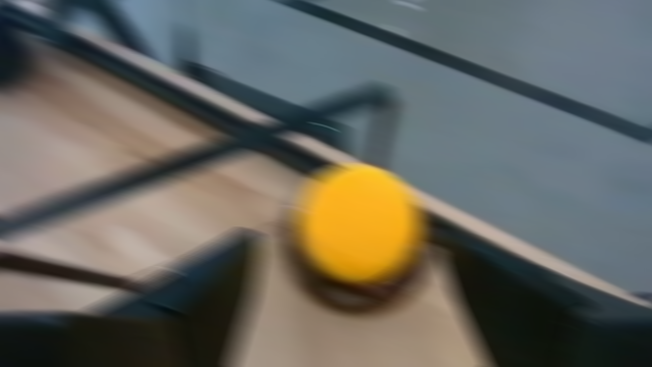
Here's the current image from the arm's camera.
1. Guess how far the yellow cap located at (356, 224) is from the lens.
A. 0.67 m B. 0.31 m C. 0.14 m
C. 0.14 m
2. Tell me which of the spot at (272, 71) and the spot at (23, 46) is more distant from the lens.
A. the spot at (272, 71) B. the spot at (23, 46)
A. the spot at (272, 71)
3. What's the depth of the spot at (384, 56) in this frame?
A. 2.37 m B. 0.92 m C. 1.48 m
C. 1.48 m
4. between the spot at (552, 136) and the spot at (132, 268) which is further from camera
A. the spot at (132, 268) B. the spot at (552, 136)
B. the spot at (552, 136)
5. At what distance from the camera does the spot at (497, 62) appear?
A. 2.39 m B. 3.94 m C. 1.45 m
C. 1.45 m
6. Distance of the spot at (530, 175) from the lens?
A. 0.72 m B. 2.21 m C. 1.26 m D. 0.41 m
C. 1.26 m
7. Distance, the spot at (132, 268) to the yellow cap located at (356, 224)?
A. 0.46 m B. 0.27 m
B. 0.27 m
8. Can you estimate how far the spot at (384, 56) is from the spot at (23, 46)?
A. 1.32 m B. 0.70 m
A. 1.32 m
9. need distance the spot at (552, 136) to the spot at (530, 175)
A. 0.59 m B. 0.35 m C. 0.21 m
C. 0.21 m
